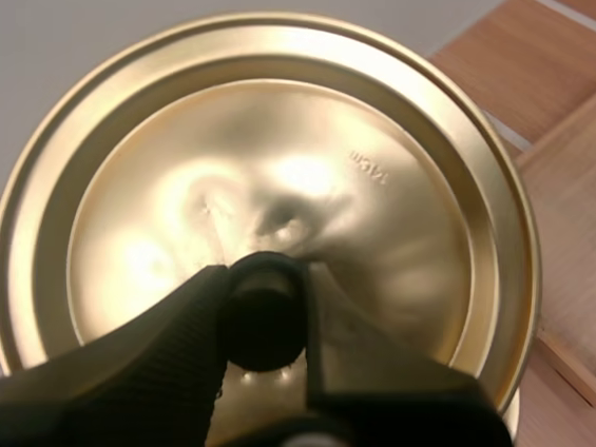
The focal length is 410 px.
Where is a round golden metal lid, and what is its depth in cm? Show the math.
Position in the image: (238, 135)
Edge pixels: (9, 181), (532, 223)
Size in pixels = √((532 - 9)² + (223 - 181)²) = 525 px
True size ≈ 17.0 cm
Distance = focal length · true size / size in pixels = 410 · 17.0 / 525 = 13.3 cm
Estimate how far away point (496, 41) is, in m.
0.47
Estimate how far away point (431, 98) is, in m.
0.13
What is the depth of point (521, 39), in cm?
46.8
